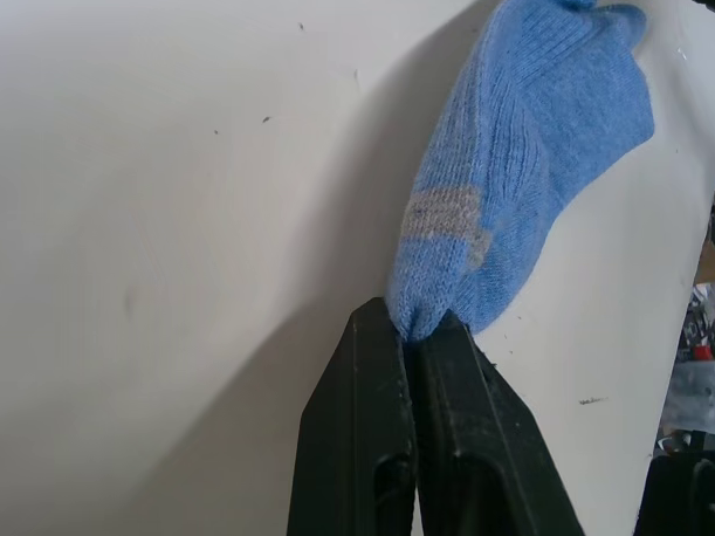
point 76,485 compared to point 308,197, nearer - Point 76,485.
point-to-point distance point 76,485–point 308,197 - 6.3 cm.
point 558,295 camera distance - 15.0 cm.
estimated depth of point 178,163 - 8.2 cm.
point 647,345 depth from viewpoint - 18.8 cm.
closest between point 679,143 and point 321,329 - Point 321,329.
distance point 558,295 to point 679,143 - 19.0 cm.
